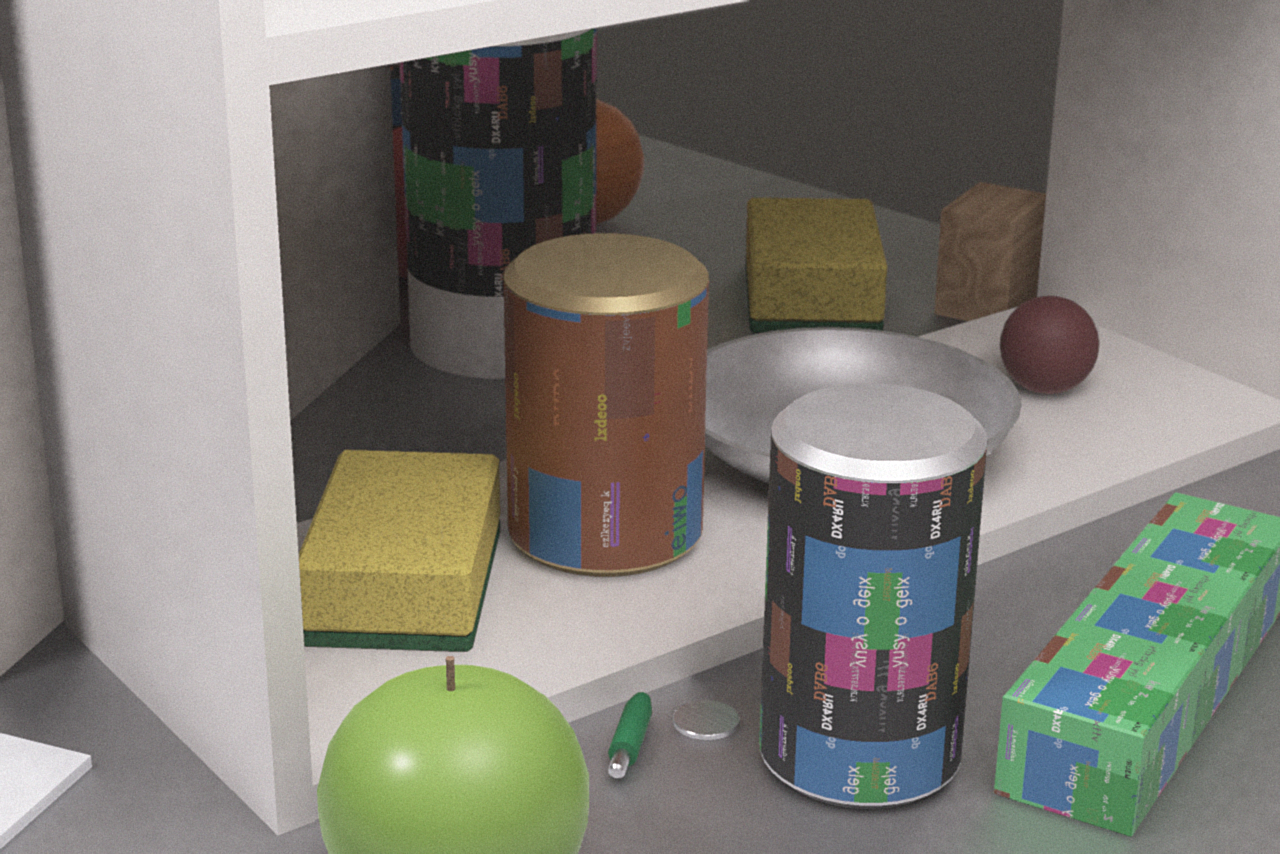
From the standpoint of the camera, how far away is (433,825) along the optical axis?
603 millimetres

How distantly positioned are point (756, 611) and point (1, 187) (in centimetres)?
29.7

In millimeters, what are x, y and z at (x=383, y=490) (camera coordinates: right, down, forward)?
(-93, 23, 802)

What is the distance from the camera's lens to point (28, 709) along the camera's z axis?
750 millimetres

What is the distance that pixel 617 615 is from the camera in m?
0.79

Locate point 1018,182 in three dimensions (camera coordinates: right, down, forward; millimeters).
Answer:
(701, -453, 4095)

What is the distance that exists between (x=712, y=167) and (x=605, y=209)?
140mm

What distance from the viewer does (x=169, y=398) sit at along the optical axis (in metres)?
0.67

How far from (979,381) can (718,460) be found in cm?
11.5

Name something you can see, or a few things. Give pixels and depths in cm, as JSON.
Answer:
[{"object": "block", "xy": [989, 251], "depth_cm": 106.1}, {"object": "can", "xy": [605, 402], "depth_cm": 77.8}]

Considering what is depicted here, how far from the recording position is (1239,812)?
70.1cm

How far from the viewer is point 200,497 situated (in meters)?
0.67

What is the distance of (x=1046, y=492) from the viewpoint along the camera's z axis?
87.9cm

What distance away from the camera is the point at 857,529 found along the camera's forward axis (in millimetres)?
656

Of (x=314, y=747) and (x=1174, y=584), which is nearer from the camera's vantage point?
(x=314, y=747)

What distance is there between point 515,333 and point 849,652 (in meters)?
0.19

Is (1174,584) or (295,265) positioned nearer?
(1174,584)

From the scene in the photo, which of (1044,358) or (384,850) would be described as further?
(1044,358)
